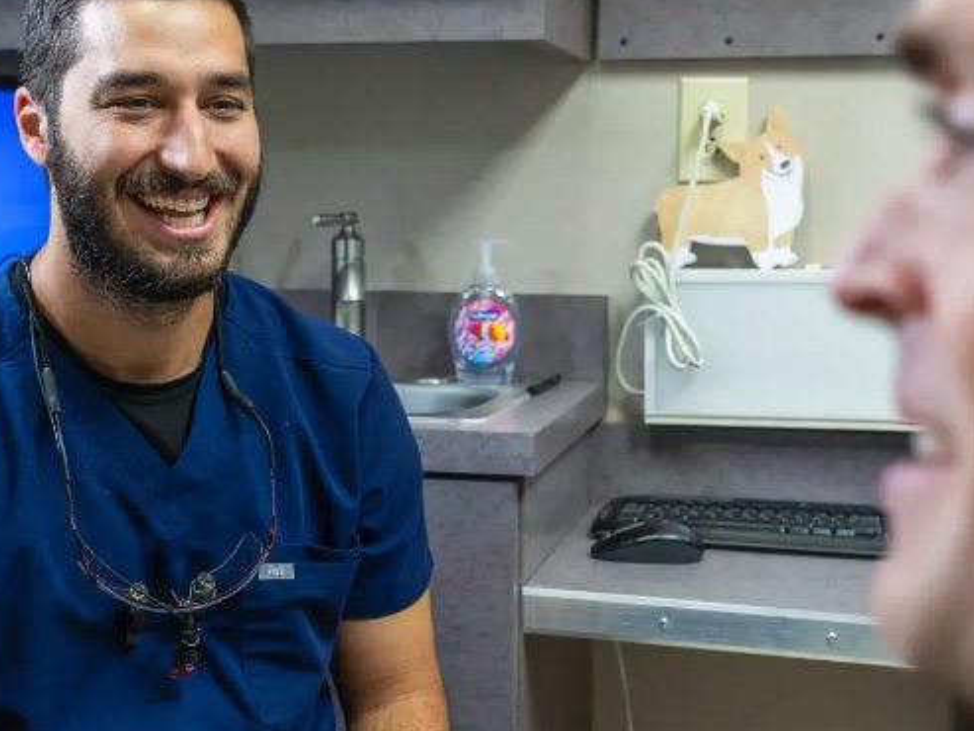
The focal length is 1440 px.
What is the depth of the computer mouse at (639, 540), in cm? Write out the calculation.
Edges: (590, 547), (703, 547)
True size ≈ 12.8 cm
Size in the image = 703 − 590 = 113 px
Distance = focal length × true size ÷ size in the image = 1440 × 12.8 ÷ 113 = 163.1 cm
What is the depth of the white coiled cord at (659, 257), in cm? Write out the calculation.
Edges: (705, 104), (688, 370)
True size ≈ 35.0 cm
Size in the image = √((705 − 688)² + (370 − 104)²) = 267 px
Distance = focal length × true size ÷ size in the image = 1440 × 35.0 ÷ 267 = 188.8 cm
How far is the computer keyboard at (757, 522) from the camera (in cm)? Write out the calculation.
Edges: (595, 515), (886, 533)
True size ≈ 34.6 cm
Size in the image = √((886 − 595)² + (533 − 515)²) = 292 px
Distance = focal length × true size ÷ size in the image = 1440 × 34.6 ÷ 292 = 170.6 cm
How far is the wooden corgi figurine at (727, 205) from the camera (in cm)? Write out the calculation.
Edges: (772, 109), (772, 269)
True size ≈ 20.9 cm
Size in the image = 269 − 109 = 160 px
Distance = focal length × true size ÷ size in the image = 1440 × 20.9 ÷ 160 = 188.1 cm
